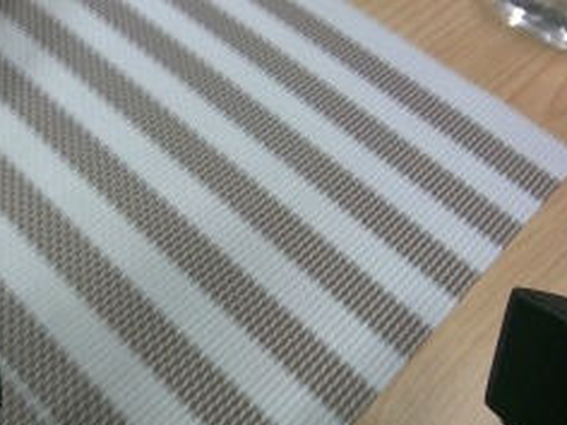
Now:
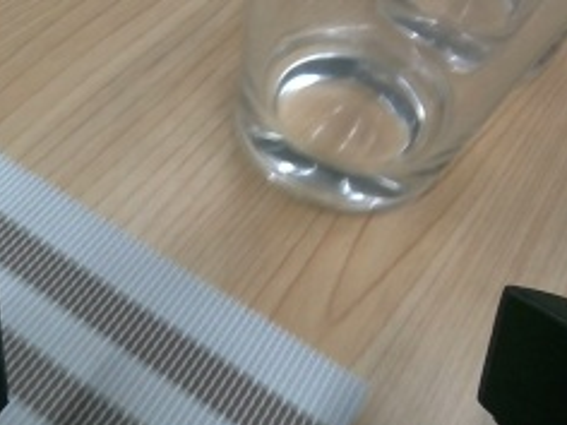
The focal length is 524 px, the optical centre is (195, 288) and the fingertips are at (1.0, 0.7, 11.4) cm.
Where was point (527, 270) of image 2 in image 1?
out of view
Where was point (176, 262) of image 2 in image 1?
[433, 59]
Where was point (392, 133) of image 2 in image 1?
out of view
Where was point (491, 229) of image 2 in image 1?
out of view
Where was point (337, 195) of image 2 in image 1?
[557, 36]
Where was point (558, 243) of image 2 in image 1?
out of view
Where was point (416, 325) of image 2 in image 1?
out of view
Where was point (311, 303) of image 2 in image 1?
[537, 101]
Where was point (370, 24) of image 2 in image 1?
out of view
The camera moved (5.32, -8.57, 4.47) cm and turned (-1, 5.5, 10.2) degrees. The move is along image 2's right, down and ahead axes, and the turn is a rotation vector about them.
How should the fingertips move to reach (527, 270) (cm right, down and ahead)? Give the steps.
Same point in image 1: out of view, so can't triangulate
Estimated depth ≈ 14.2 cm
Right of the camera = (x - centre x) * depth / focal length = (527 - 195) * 14.2 / 524 = 9.0 cm
Down from the camera = (y - centre y) * depth / focal length = (270 - 288) * 14.2 / 524 = -0.5 cm
Offset = (right, down, depth) - fingertips = (9.0, -0.5, 14.2) - (1.0, 0.7, 11.4) = (8.0, -1.2, 2.8) cm
Between the fingers? no
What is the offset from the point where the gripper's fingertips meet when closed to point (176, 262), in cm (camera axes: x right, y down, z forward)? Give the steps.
Same point in image 1: (433, 59)
Lens distortion: small
Corrected for the turn = (433, 59) rotated by (1, -5.5, -10.2) degrees = (333, 23)
Parallax in y = 23 - 262 = -239 px
Pixels from centre = 23 - 288 = -265 px
Depth = (focal length * move down - pixels from centre * move ahead) / parallax = (524 * (-8.57) - (-265) * 4.47) / (-239) = (-4490.68 - (-1184.55)) / (-239) = -3306.13 / (-239) = 13.8 cm
Right of the camera = (x - centre x) * depth / focal length = (176 - 195) * 13.8 / 524 = -0.5 cm
Down from the camera = (y - centre y) * depth / focal length = (262 - 288) * 13.8 / 524 = -0.7 cm
Offset = (right, down, depth) - fingertips = (-0.5, -0.7, 13.8) - (1.0, 0.7, 11.4) = (-1.5, -1.4, 2.4) cm
Between the fingers? no
